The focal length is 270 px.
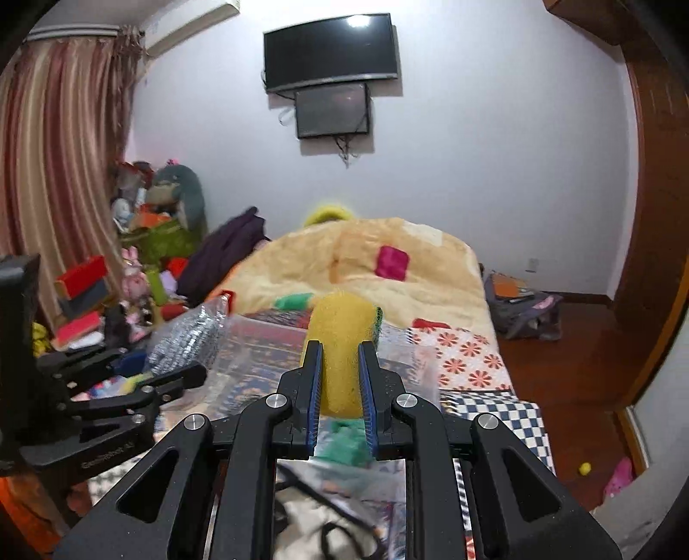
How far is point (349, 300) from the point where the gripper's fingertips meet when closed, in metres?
0.031

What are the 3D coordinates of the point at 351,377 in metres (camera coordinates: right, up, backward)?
(0.007, -0.041, -0.115)

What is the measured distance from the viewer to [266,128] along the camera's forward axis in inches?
52.45

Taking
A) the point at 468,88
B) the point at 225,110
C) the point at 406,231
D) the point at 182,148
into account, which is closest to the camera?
the point at 406,231

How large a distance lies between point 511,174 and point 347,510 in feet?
5.220

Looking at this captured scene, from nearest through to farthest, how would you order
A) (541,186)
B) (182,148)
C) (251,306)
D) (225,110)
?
(251,306), (541,186), (225,110), (182,148)

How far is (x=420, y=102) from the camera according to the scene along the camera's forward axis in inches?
43.18

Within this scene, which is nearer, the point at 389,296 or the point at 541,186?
the point at 389,296

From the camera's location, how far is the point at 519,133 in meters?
1.018

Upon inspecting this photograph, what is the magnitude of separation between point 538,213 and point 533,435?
149.5cm

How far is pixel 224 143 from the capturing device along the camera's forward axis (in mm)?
1415

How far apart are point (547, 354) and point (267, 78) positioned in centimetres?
209.5

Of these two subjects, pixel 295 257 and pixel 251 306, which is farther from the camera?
pixel 295 257

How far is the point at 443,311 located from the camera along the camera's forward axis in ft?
1.854

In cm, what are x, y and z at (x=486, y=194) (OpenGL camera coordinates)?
(83.0, 50.6, -124.4)

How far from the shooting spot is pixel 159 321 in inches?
32.82

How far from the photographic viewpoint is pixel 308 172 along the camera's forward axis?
1421mm

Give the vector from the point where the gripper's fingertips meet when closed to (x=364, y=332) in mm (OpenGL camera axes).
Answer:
(13, 14, 0)

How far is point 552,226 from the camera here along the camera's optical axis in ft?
3.917

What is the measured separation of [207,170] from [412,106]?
133.4 centimetres

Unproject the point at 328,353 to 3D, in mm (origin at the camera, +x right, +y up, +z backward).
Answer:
(-3, -31, -121)

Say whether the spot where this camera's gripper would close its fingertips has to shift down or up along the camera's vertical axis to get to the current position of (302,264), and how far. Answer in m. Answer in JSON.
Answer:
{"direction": "up", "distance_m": 0.096}

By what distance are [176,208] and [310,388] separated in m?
1.853

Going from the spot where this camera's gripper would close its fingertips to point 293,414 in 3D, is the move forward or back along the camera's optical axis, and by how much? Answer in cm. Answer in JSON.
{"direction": "back", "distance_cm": 5.4}

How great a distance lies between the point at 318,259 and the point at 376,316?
22.88 inches

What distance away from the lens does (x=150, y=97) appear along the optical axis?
1.302 meters

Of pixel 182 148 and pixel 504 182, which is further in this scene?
pixel 182 148
